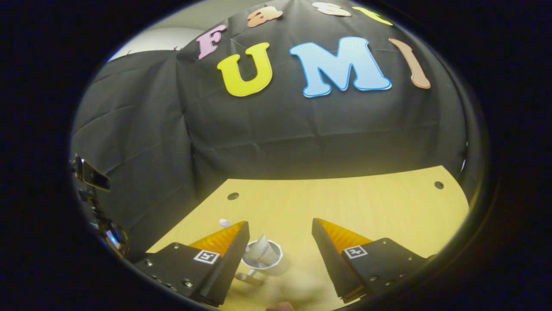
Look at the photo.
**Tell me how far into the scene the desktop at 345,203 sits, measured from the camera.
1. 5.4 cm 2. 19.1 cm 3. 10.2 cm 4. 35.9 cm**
4

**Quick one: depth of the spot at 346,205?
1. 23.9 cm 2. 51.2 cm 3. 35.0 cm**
3

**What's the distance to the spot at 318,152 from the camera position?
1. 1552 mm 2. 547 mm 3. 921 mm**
2

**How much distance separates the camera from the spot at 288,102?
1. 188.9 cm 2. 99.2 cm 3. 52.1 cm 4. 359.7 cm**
3

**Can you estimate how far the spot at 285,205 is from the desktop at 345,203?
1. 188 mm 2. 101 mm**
1

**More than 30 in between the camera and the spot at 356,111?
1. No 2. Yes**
1

